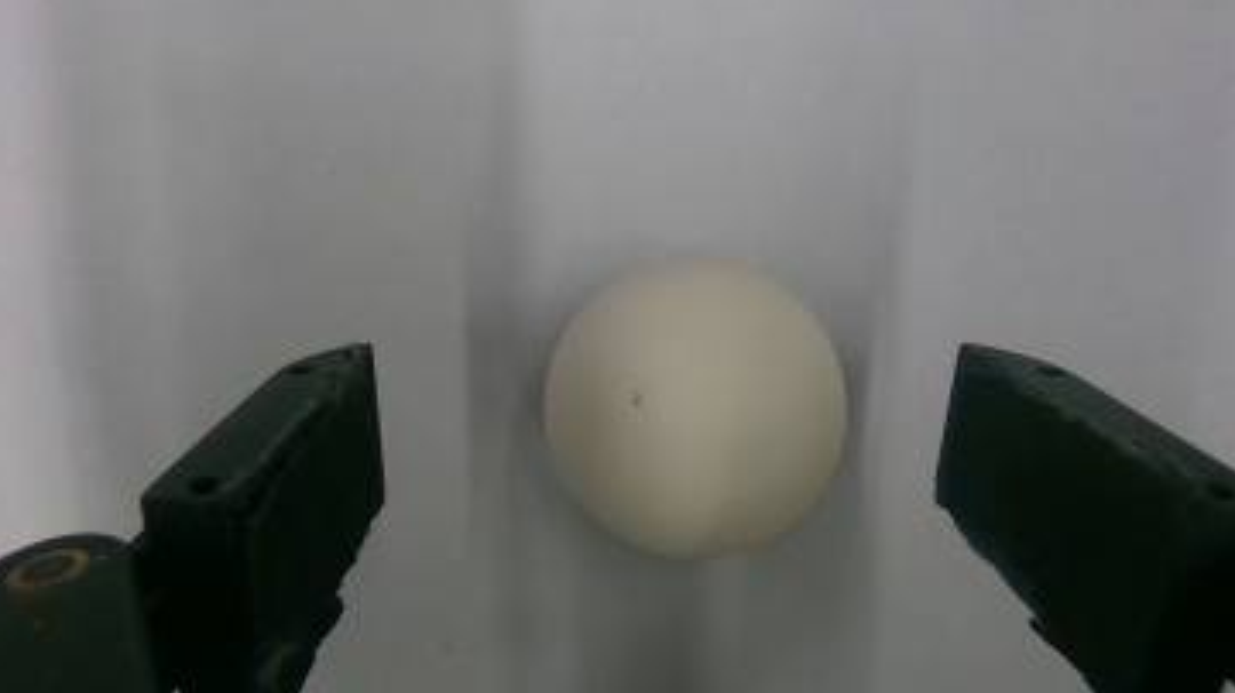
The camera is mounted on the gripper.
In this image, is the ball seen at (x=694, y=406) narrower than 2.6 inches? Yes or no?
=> yes
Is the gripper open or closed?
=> The gripper is open, with a wide gap between its two fingers.
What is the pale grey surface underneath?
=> A cream-coloured ball
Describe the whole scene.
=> A round, cream-coloured ball with a small dark speck sits on a plain, pale grey surface with soft shadows. Two black gripper fingers reach in from the lower left and lower right, one on each side of it, without touching it.
